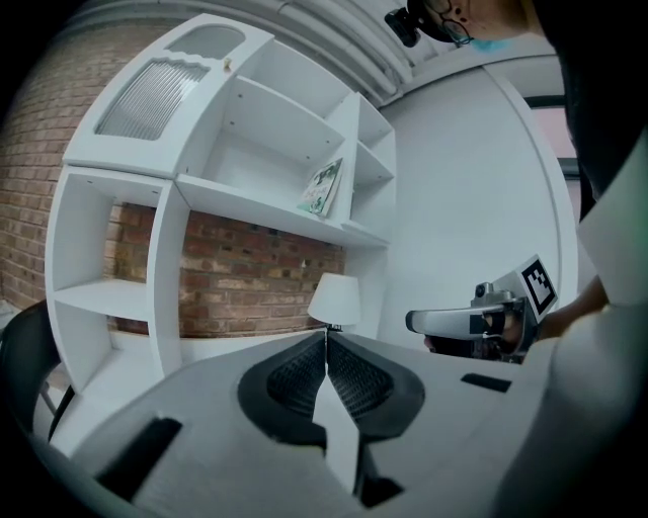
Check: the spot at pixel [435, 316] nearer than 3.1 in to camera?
no
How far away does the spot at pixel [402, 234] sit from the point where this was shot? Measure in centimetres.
90.9 cm
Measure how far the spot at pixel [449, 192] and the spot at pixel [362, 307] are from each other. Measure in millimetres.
814 mm
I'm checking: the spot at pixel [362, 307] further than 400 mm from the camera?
yes
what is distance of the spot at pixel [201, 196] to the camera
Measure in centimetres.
28.0 cm
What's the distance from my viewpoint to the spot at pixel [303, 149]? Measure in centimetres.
51.6 cm
